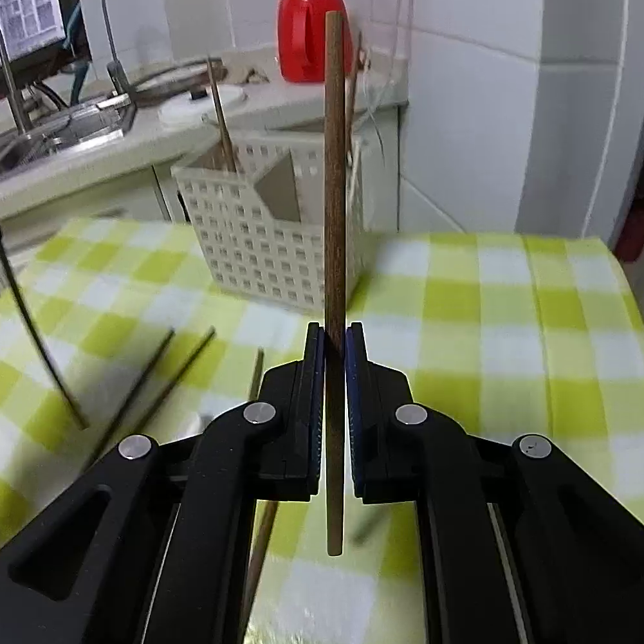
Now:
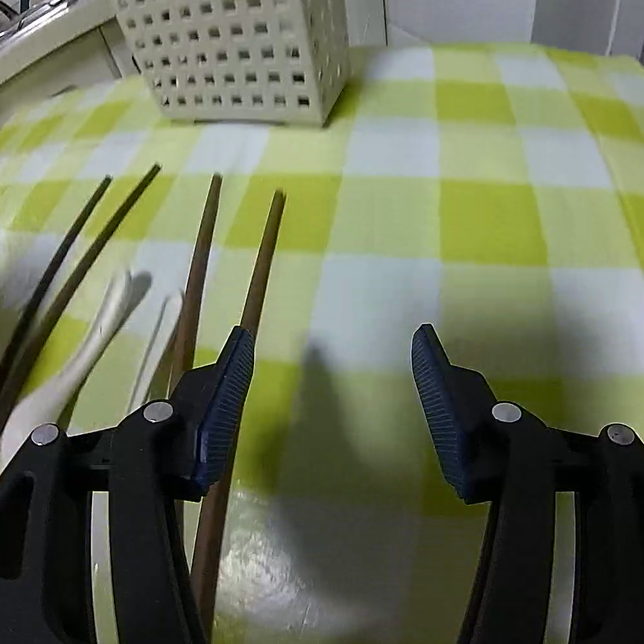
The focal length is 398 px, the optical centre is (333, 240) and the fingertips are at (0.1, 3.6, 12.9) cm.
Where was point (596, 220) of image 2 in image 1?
[524, 404]
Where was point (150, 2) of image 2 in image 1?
[217, 211]
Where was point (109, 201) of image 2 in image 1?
[175, 351]
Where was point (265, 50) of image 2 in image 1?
[302, 268]
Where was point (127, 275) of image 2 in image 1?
[198, 414]
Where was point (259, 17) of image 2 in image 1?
[300, 248]
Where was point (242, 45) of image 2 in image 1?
[285, 261]
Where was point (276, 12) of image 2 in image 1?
[313, 249]
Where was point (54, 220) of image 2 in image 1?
[124, 354]
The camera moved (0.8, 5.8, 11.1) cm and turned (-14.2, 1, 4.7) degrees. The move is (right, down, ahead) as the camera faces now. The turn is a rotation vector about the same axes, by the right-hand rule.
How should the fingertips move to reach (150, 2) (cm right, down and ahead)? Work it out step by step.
In image 1: (217, 211)
Lens distortion: too large to triangulate
Estimated depth: about 20.3 cm
Right of the camera: about -11.8 cm
Down from the camera: about -15.3 cm
Offset = (right, down, depth) - fingertips = (-11.8, -15.3, 20.3) - (0.1, 3.6, 12.9) = (-11.9, -18.9, 7.4) cm
Is that point where the fingertips would close? no
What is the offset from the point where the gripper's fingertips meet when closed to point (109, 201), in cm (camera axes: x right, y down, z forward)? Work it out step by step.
In image 1: (175, 351)
Lens distortion: too large to triangulate
Estimated depth: about 25.0 cm
Right of the camera: about -16.0 cm
Down from the camera: about -2.8 cm
Offset = (right, down, depth) - fingertips = (-16.0, -2.8, 25.0) - (0.1, 3.6, 12.9) = (-16.1, -6.4, 12.1) cm
Is that point where the fingertips would close? no
